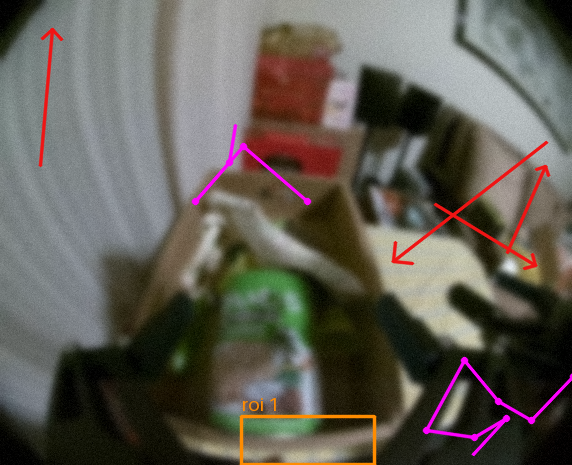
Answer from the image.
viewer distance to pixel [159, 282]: 19.1 centimetres.
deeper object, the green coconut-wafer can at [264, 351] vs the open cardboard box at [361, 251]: The open cardboard box.
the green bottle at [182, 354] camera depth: 20.2 centimetres.
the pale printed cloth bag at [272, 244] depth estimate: 22.0 centimetres.
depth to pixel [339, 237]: 33.6 centimetres.
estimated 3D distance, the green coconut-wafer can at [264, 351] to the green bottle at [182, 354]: 12.7 centimetres.
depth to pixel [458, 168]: 79.2 centimetres.
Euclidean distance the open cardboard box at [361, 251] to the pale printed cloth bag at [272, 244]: 10.7 centimetres.
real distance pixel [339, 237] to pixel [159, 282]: 25.9 centimetres.
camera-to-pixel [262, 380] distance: 12.9 centimetres.
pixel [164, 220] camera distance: 33.9 centimetres.
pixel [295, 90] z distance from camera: 55.1 centimetres.
